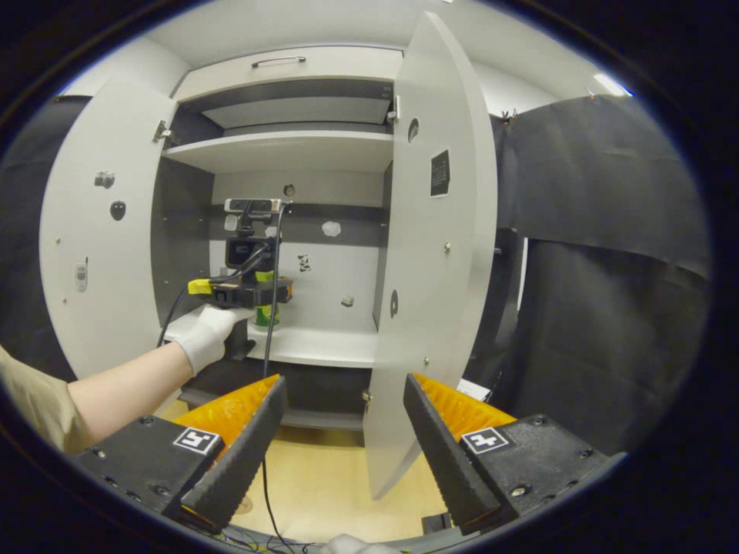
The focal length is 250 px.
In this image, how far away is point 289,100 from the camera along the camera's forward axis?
42.1cm

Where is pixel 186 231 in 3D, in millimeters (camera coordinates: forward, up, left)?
(464, 131, 434)

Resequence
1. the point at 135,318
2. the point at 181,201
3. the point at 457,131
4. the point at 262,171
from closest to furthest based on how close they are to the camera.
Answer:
the point at 457,131
the point at 135,318
the point at 181,201
the point at 262,171

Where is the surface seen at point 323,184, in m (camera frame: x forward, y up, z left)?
(0.580, 0.269, 0.111)

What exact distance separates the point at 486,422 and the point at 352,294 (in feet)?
1.843

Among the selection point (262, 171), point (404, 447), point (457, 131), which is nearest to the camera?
point (457, 131)

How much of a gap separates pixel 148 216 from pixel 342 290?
1.647ft

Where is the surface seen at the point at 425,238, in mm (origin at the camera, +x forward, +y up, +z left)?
(220, 40, -52)

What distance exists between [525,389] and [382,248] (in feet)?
2.774

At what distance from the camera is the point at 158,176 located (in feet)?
1.045

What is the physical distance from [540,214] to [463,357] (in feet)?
3.015

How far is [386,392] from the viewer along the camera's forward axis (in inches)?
12.15

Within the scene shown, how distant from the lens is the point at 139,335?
30.0cm

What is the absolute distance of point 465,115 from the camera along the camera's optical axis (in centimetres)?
12.3

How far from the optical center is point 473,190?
0.432 feet

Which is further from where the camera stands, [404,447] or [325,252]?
[325,252]

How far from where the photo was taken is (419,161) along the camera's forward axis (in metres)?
0.232

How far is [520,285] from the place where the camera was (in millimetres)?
952

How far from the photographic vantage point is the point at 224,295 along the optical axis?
30.1 centimetres

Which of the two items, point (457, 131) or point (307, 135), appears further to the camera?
point (307, 135)

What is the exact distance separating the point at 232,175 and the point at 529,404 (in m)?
1.338

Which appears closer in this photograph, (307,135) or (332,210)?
(307,135)

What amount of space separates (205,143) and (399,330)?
51.0cm
